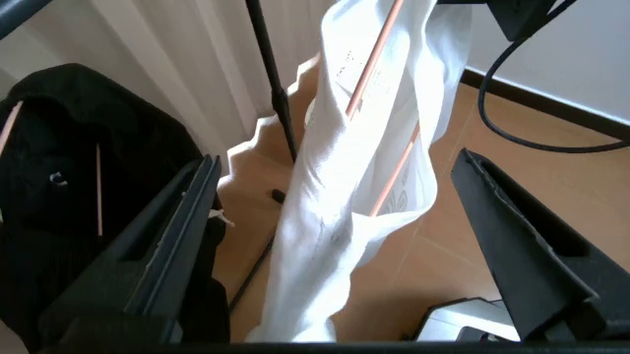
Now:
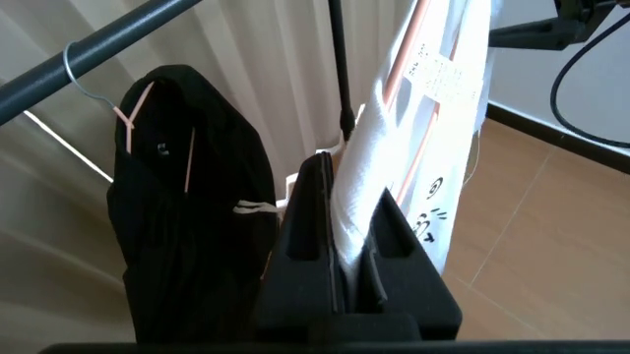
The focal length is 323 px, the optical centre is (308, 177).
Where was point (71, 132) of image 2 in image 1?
out of view
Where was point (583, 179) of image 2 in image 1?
[508, 120]
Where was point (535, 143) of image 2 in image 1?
[465, 88]
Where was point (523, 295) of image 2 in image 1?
[461, 235]
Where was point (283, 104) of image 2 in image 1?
[209, 78]
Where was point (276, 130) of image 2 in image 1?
[205, 106]
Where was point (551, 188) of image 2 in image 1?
[482, 131]
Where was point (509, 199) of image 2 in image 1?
[445, 146]
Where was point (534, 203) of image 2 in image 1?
[467, 147]
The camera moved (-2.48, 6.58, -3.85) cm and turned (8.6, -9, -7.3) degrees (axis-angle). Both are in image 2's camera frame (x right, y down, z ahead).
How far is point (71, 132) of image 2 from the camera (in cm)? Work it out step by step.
Same point in image 1: out of view, so can't triangulate
Depth ≈ 64.5 cm
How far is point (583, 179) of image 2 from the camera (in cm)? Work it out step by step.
Same point in image 1: (508, 120)
Lens distortion: too large to triangulate
Depth ≈ 129.5 cm
